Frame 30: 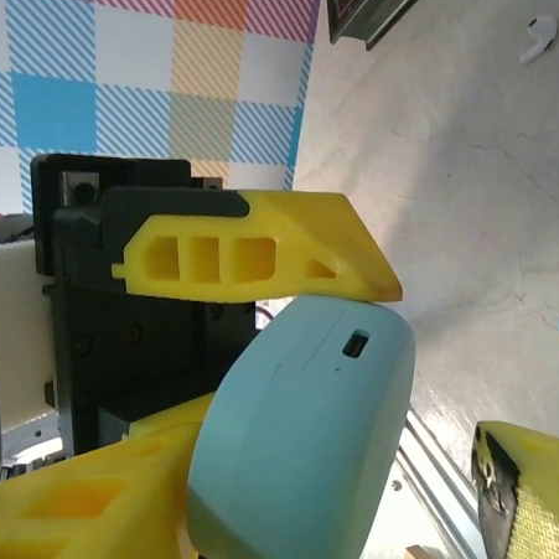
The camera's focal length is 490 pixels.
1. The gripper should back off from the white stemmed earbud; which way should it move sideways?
left
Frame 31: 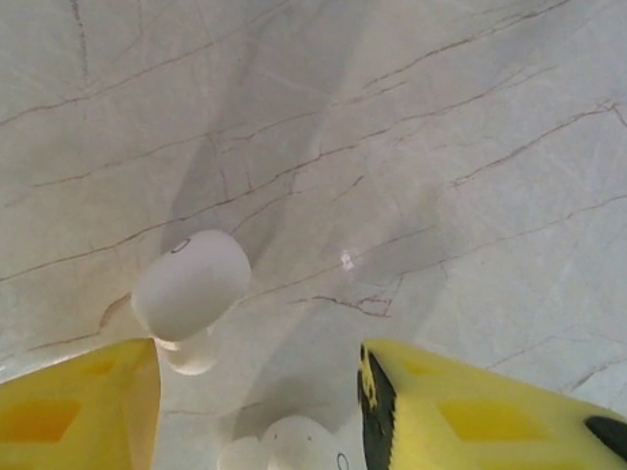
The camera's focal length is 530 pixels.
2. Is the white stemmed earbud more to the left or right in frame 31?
left
